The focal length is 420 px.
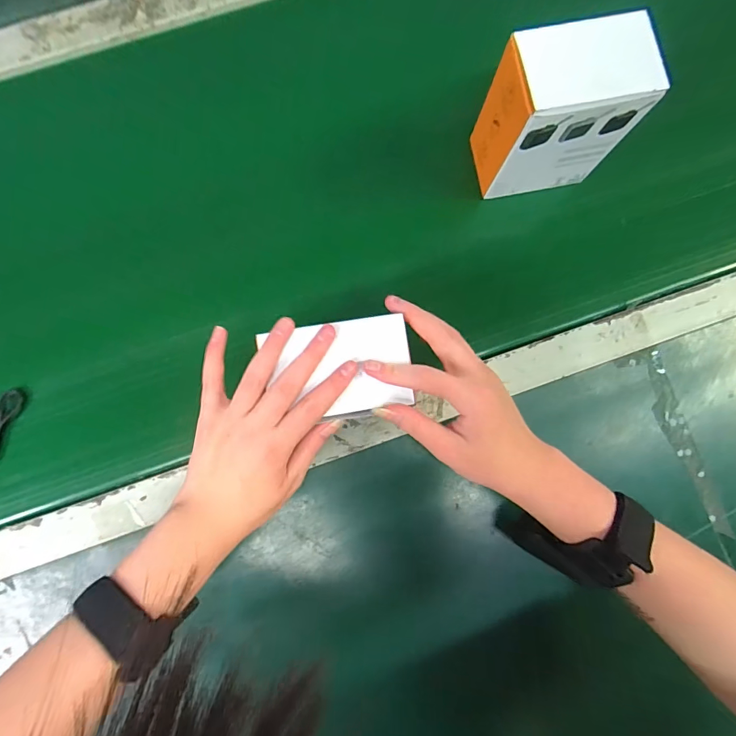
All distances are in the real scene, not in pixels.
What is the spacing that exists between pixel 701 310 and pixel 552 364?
148 millimetres

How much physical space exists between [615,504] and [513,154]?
270mm

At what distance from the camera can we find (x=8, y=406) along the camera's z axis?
36.4 cm

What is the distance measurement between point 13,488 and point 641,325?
582 millimetres

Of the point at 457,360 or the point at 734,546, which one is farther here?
the point at 734,546

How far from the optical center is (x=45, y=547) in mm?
345

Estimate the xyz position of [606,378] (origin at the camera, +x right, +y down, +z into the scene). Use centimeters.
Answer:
(21.8, 1.1, 38.2)

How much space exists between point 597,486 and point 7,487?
0.481 metres

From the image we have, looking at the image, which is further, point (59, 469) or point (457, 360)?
point (59, 469)

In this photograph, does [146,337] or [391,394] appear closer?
[391,394]

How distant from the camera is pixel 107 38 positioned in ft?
1.335

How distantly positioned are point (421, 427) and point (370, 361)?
0.181 feet

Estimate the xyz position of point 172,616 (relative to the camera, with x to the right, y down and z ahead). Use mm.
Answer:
(-115, 147, 239)

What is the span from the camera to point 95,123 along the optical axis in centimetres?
39.5

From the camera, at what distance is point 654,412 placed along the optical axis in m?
0.379

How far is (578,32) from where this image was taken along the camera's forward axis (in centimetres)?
30.0

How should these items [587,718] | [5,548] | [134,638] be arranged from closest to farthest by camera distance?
[134,638], [5,548], [587,718]

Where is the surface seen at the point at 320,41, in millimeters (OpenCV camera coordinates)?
(-44, -302, 404)

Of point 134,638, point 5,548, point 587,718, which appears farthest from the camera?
point 587,718

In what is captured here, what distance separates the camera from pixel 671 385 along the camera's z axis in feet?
1.240

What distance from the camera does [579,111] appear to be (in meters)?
0.300

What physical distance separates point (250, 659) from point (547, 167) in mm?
514

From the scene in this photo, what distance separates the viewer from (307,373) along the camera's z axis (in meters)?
0.265
